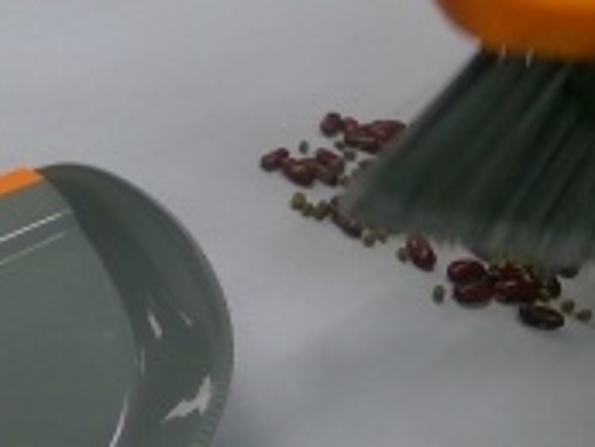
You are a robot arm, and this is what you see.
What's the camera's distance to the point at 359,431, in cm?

~21.2 cm

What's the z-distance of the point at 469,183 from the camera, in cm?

~21.2 cm

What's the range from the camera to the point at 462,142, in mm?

~209 mm

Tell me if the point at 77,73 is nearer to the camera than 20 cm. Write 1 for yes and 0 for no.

0

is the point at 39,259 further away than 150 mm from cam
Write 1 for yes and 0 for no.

1

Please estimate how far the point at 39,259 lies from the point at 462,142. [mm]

~135 mm

